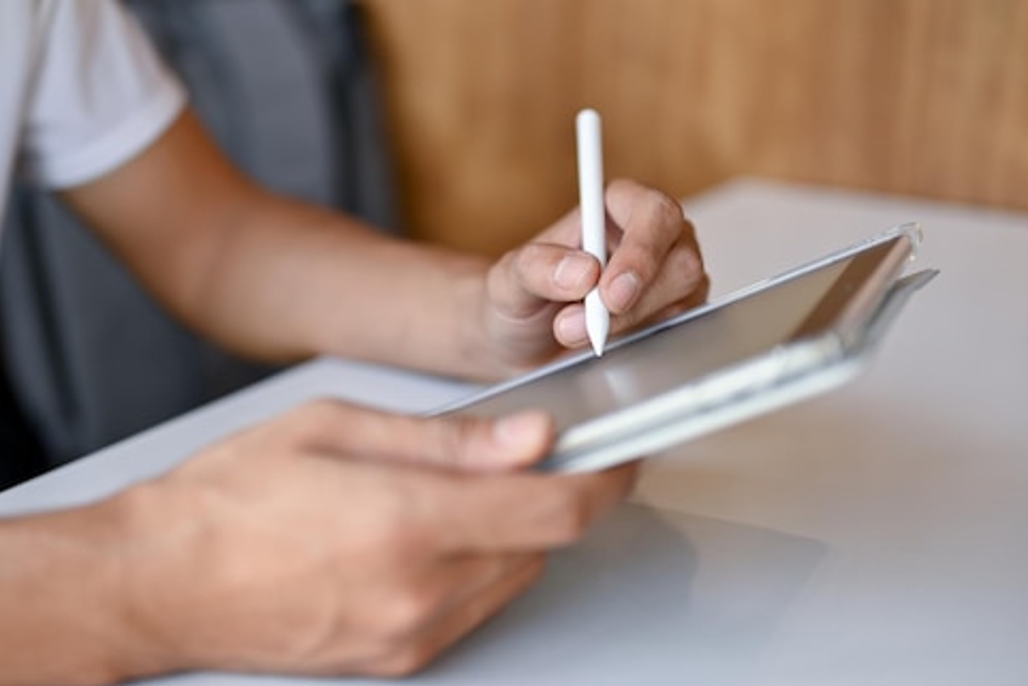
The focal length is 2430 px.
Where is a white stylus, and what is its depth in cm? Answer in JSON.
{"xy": [593, 219], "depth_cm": 125.9}
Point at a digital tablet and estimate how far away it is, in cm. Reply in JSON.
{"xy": [717, 357], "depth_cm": 103.6}
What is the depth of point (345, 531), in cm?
104.6
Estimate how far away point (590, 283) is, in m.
1.244
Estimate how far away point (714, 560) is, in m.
1.206
